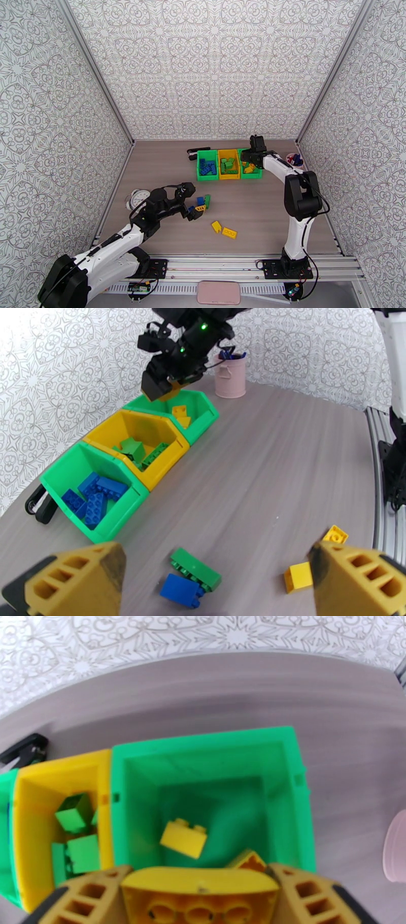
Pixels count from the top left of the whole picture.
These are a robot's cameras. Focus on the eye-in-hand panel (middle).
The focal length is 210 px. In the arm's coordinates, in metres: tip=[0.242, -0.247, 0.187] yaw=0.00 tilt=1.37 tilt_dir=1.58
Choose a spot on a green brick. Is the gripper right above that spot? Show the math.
Green brick: at (196, 569)
Going straight down, the gripper lands at: (223, 610)
Gap right in the picture ≈ -0.031 m
Gap up in the picture ≈ 0.049 m
Picture right, in the arm's axes = (cos(yaw), sin(yaw)) = (cos(0.00), sin(0.00)) = (1.000, 0.000)
Picture up, in the arm's axes = (-sin(yaw), cos(yaw)) = (0.000, 1.000)
Move = gap right · picture right + gap up · picture up = -0.031 · (1.000, 0.000) + 0.049 · (0.000, 1.000) = (-0.031, 0.049) m
New position = tip + move = (0.242, -0.247) + (-0.031, 0.049) = (0.211, -0.198) m
Distance to move = √((-0.031)² + 0.049²) = 0.058 m
Lined up (within 0.02 m)? 0.058 ≥ 0.02, so no
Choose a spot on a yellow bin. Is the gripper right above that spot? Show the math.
Yellow bin: at (109, 426)
Going straight down, the gripper lands at: (223, 610)
Gap right in the picture ≈ -0.224 m
Gap up in the picture ≈ 0.314 m
Picture right, in the arm's axes = (cos(yaw), sin(yaw)) = (cos(0.00), sin(0.00)) = (1.000, 0.000)
Picture up, in the arm's axes = (-sin(yaw), cos(yaw)) = (0.000, 1.000)
Move = gap right · picture right + gap up · picture up = -0.224 · (1.000, 0.000) + 0.314 · (0.000, 1.000) = (-0.224, 0.314) m
New position = tip + move = (0.242, -0.247) + (-0.224, 0.314) = (0.018, 0.067) m
Distance to move = √((-0.224)² + 0.314²) = 0.386 m
Lined up (within 0.02 m)? 0.386 ≥ 0.02, so no
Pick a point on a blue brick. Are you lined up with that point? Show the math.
Blue brick: at (179, 590)
Going straight down, the gripper lands at: (223, 610)
Gap right in the picture ≈ -0.049 m
Gap up in the picture ≈ 0.019 m
Picture right, in the arm's axes = (cos(yaw), sin(yaw)) = (cos(0.00), sin(0.00)) = (1.000, 0.000)
Picture up, in the arm's axes = (-sin(yaw), cos(yaw)) = (0.000, 1.000)
Move = gap right · picture right + gap up · picture up = -0.049 · (1.000, 0.000) + 0.019 · (0.000, 1.000) = (-0.049, 0.019) m
New position = tip + move = (0.242, -0.247) + (-0.049, 0.019) = (0.193, -0.228) m
Distance to move = √((-0.049)² + 0.019²) = 0.053 m
Lined up (within 0.02 m)? 0.053 ≥ 0.02, so no
